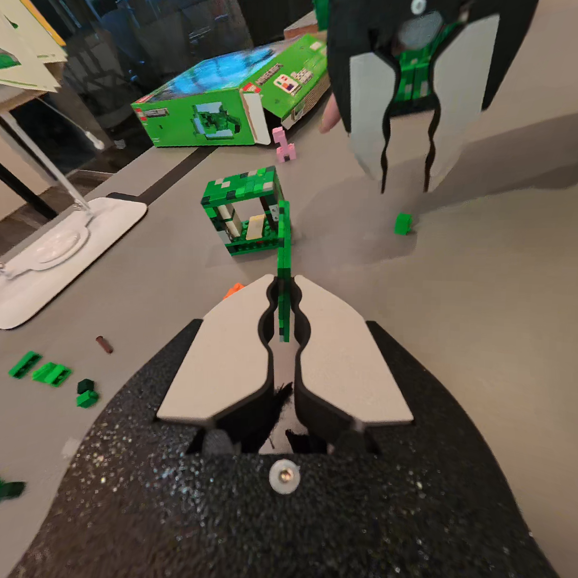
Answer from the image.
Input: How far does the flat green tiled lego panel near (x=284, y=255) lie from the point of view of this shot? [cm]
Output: 12.7
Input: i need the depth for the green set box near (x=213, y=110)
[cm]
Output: 40.4
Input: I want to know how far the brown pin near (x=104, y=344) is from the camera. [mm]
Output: 228
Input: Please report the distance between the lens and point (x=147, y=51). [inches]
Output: 124.9
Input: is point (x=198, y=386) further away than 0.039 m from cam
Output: yes
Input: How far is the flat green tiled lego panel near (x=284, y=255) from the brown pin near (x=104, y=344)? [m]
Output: 0.204
